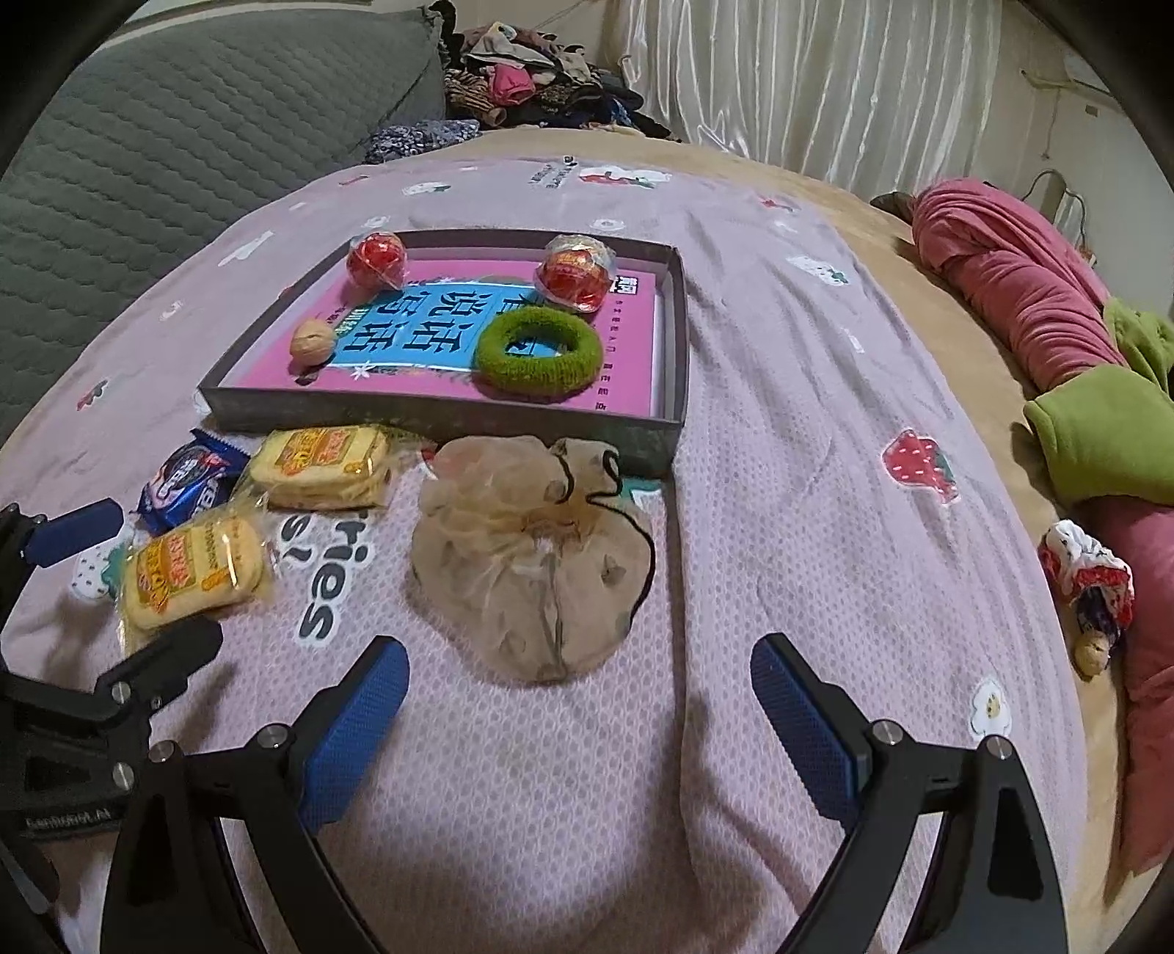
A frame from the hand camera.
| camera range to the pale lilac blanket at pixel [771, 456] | 22.1 centimetres |
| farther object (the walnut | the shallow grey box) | the walnut |
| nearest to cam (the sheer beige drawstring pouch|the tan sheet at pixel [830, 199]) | the sheer beige drawstring pouch |
